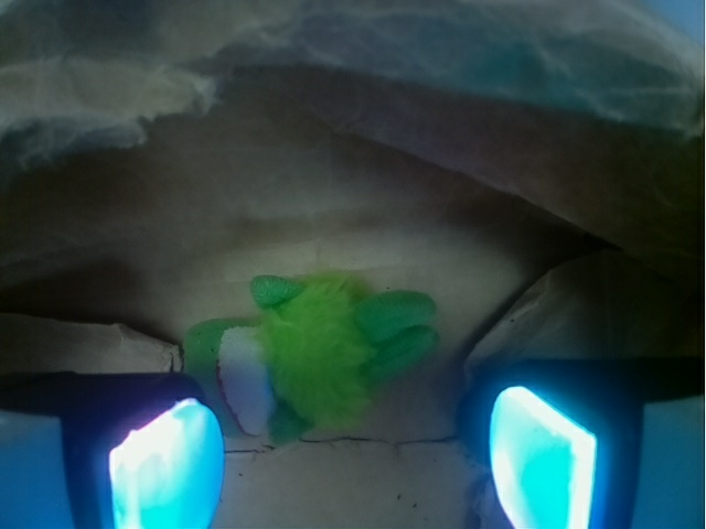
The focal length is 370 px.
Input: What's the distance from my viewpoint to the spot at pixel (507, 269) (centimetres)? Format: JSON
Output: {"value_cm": 12.0}
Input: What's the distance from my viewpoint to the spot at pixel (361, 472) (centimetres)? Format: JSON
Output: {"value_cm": 12.7}
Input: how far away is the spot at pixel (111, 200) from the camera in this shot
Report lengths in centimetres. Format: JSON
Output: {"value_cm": 10.9}
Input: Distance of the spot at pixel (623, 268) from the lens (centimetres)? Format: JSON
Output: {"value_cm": 11.0}
